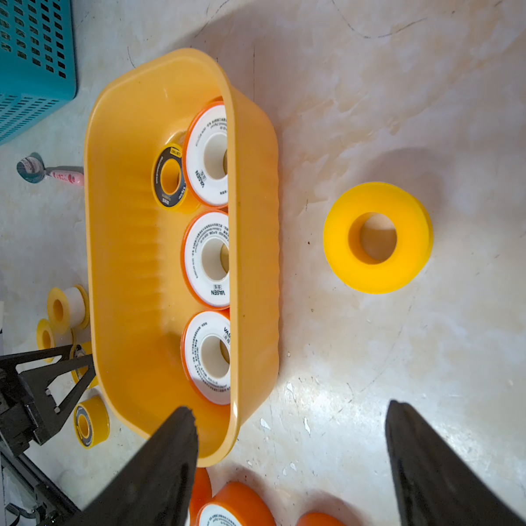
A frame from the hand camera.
The horizontal offset in the image from the tool tip to the orange spool at pixel 236,506 is 0.048 m left.
The horizontal offset in the image from the tool tip to the small yellow black-faced spool at pixel 174,196 is 0.107 m left.
The horizontal offset in the image from the tool tip to the plain yellow spool at pixel 373,276 is 0.043 m right.
Aligning the fingers with the small yellow black-faced spool at pixel 174,196, as seen in the wrist camera, takes a vertical move of 0.016 m up.
